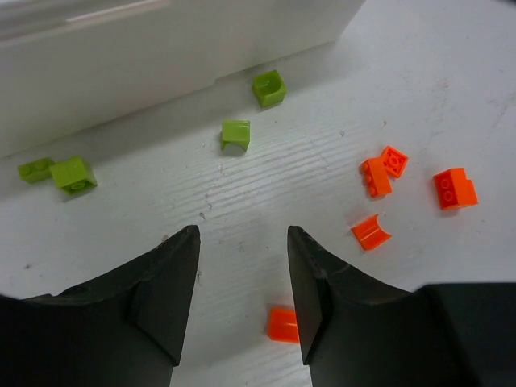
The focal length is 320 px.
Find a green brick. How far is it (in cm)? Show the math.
Position in the image: (36, 171)
Opposite edges: (34, 161), (40, 180)
Size in the image = √((40 − 34)² + (180 − 161)²) = 20 px
Real size ≈ 1.1 cm
Distance from the camera = focal length × real size / size in the image = 320 × 1.1 / 20 = 17.6 cm
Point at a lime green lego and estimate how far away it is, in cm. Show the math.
Position in the image: (269, 88)
Opposite edges: (262, 74), (276, 103)
Size in the image = √((276 − 262)² + (103 − 74)²) = 32 px
Real size ≈ 2.0 cm
Distance from the camera = focal length × real size / size in the image = 320 × 2.0 / 32 = 20.0 cm
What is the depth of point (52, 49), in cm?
11.8
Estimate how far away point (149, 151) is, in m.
0.186
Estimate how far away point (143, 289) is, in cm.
7.7
